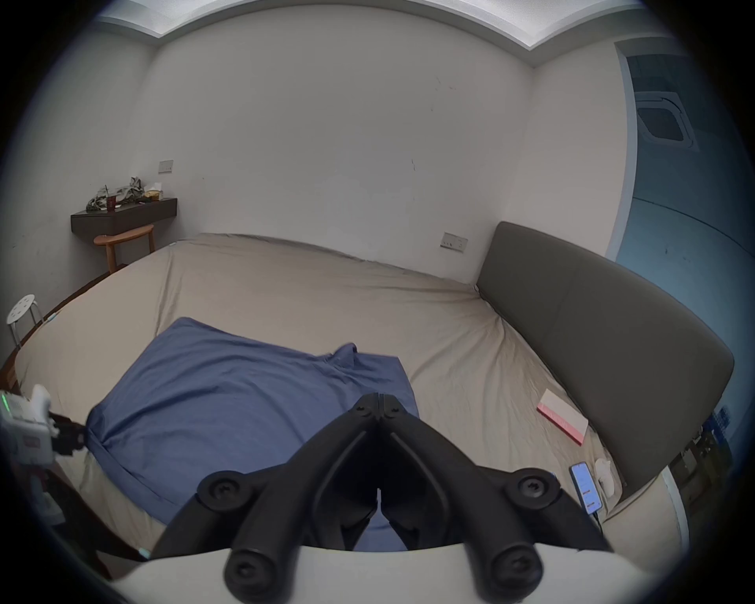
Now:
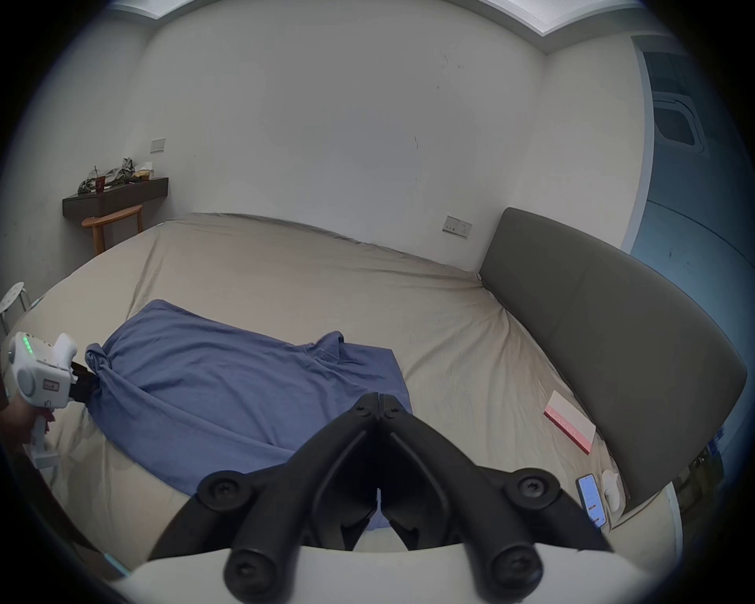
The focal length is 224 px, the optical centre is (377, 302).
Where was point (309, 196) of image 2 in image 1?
[314, 218]
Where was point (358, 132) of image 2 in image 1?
[359, 156]
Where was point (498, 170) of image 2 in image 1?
[490, 186]
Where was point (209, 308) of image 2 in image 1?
[234, 325]
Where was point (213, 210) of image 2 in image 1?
[222, 230]
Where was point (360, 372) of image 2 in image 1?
[372, 376]
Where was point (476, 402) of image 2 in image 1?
[473, 400]
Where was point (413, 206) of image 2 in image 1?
[412, 224]
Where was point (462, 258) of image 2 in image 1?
[459, 271]
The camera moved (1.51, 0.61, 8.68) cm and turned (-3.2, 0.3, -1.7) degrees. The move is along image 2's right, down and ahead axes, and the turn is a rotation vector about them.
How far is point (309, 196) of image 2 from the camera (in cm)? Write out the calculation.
In image 1: (314, 218)
Lens distortion: too large to triangulate
Depth ≈ 115.3 cm
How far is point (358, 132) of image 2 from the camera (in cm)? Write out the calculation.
In image 1: (359, 156)
Lens distortion: too large to triangulate
Depth ≈ 98.1 cm
